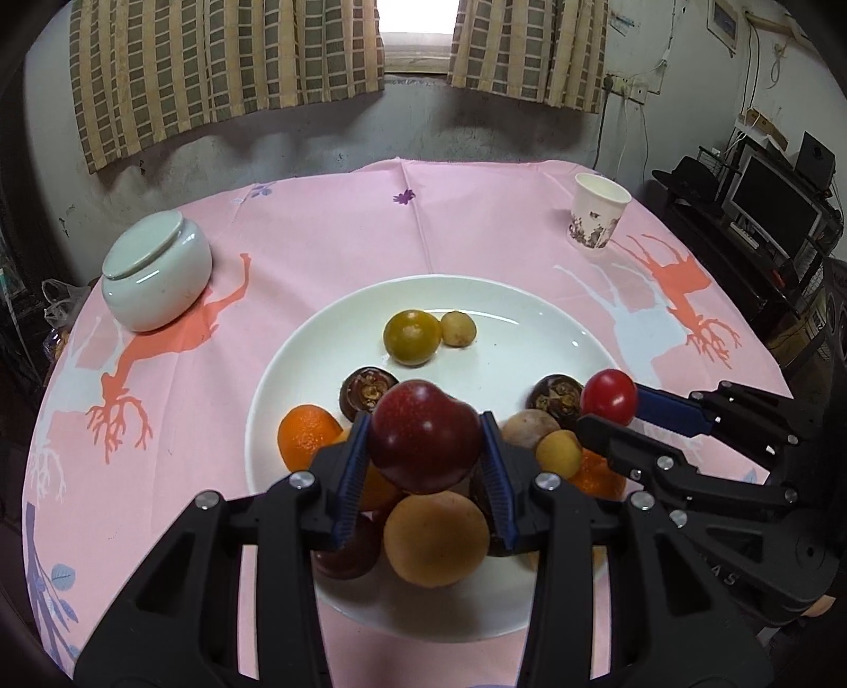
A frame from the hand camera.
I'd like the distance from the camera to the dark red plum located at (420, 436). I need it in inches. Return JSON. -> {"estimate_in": 3.8}
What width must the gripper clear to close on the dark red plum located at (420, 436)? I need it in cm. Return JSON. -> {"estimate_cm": 3.9}
